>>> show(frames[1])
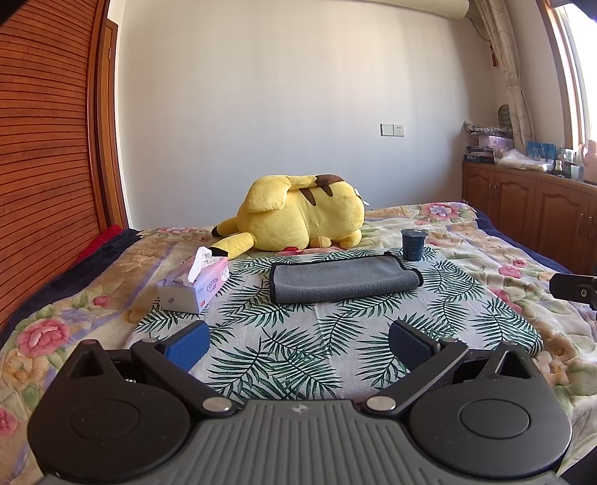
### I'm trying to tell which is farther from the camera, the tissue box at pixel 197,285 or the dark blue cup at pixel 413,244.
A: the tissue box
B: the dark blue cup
B

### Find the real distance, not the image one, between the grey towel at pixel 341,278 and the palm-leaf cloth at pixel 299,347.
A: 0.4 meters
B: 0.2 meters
B

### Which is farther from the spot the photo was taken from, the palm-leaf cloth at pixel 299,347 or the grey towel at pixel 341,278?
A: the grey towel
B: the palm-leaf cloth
A

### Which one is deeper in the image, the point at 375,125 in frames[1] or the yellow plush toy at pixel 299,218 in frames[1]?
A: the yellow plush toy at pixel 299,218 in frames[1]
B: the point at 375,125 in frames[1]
B

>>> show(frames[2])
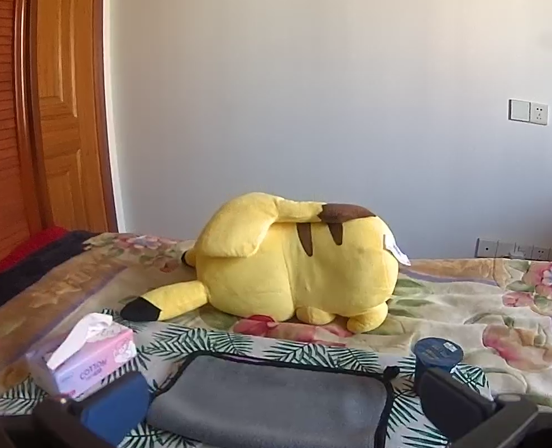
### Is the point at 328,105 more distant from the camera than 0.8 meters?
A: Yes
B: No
A

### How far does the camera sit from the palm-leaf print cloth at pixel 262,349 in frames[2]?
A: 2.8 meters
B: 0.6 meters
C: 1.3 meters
B

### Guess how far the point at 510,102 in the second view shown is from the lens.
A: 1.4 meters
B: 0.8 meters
A

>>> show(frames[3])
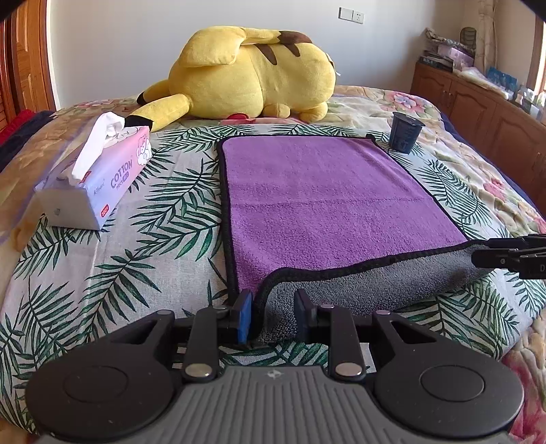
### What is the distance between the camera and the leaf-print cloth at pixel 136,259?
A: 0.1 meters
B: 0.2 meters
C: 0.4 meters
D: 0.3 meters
B

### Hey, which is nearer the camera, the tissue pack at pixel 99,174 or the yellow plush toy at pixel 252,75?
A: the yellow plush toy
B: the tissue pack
B

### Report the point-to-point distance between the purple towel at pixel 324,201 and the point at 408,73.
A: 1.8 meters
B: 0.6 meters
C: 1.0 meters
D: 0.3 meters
A

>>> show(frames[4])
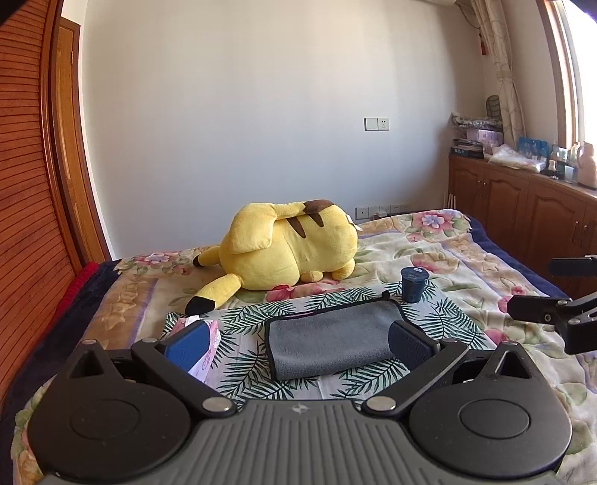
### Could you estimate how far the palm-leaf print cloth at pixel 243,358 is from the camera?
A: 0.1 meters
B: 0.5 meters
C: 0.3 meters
B

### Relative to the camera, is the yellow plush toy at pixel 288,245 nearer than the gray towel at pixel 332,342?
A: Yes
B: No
B

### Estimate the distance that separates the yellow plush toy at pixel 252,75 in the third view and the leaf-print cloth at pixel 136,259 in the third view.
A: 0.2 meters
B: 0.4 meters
B

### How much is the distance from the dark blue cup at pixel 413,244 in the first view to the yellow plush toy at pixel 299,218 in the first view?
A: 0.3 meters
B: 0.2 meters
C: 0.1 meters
A

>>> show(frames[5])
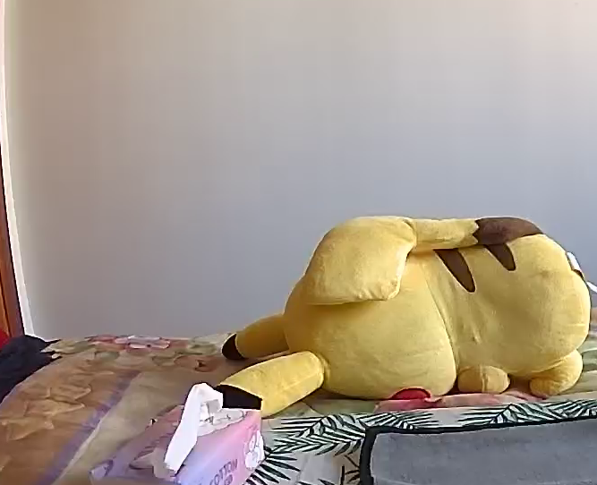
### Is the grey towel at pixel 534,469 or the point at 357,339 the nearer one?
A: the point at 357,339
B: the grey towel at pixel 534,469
B

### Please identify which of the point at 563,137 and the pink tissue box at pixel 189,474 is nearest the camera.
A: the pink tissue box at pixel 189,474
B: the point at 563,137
A

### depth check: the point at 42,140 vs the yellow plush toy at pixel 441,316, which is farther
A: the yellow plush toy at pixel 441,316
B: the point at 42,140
B

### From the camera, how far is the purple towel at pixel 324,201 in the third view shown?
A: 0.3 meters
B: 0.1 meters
A

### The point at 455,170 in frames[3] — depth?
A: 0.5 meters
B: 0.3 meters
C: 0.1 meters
A

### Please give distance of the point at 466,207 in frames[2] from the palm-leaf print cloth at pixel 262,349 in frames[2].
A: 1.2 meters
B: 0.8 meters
A

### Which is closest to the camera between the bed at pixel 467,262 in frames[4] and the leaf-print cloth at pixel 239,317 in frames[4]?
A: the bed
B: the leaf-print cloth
B

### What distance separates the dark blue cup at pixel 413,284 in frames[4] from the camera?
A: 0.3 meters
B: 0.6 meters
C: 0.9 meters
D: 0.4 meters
B

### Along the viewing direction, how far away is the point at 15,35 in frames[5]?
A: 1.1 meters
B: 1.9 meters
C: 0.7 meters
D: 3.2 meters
B

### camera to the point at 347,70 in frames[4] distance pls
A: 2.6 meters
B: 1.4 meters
B

